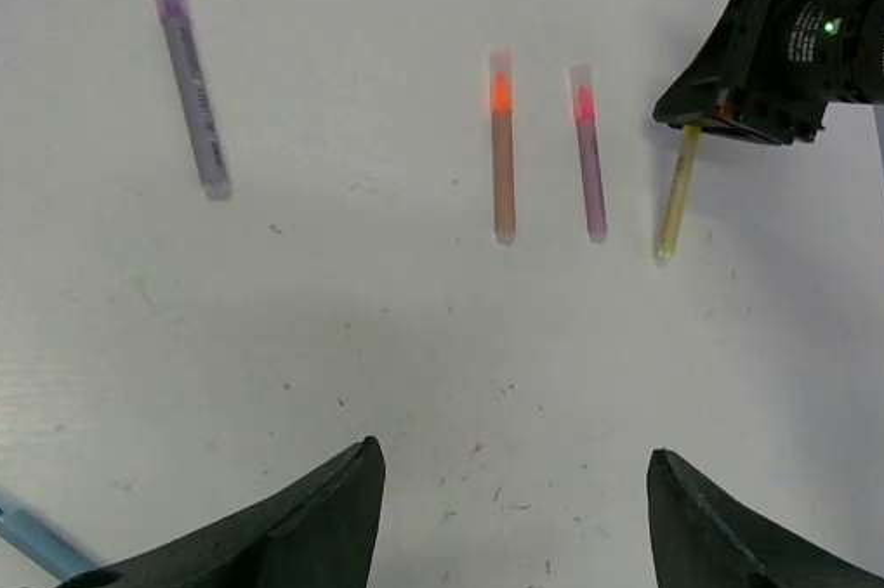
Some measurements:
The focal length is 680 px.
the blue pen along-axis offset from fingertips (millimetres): 28
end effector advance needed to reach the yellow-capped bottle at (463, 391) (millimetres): not in the image
